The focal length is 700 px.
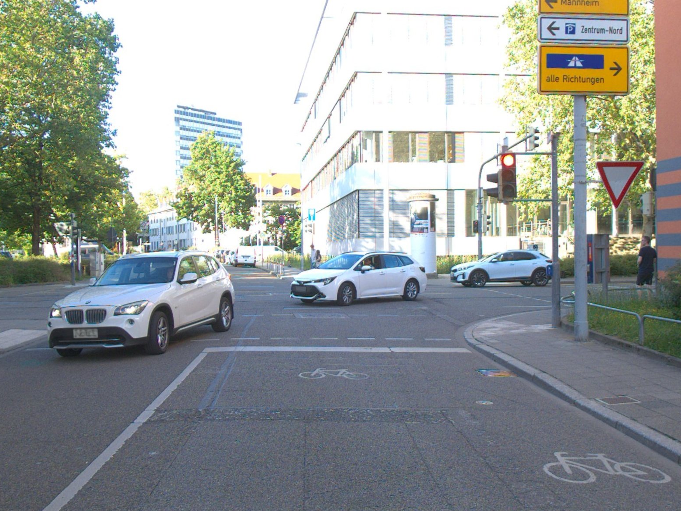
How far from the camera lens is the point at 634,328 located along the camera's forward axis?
35.3ft

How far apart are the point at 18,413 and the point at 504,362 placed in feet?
21.5

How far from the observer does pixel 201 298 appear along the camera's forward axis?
1246 cm

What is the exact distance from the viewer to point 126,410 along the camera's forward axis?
7.06m

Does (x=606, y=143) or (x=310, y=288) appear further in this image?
(x=606, y=143)

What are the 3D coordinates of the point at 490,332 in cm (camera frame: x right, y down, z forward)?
(286, 140, 1349)

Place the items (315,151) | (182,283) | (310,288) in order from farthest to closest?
(315,151) > (310,288) > (182,283)

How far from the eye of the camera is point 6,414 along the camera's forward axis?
7171 mm

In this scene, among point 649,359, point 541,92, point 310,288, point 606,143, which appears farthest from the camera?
point 606,143

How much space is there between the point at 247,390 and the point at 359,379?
4.91 feet

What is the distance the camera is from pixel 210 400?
742cm

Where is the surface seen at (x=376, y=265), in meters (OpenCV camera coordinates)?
(1.07, 0.28, 20.71)

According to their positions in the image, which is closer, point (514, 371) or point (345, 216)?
point (514, 371)

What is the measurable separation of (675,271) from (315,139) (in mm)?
64317

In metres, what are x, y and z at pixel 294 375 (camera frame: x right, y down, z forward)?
(-0.58, 1.43, 8.79)

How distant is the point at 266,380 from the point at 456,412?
8.31ft

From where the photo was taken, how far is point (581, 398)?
7627 millimetres

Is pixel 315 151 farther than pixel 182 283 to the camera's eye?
Yes

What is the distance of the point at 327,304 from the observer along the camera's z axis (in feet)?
64.8

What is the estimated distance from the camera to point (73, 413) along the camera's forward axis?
23.2ft

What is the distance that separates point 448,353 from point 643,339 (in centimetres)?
282

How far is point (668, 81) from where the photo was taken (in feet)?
55.3

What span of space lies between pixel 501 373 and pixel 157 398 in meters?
4.53
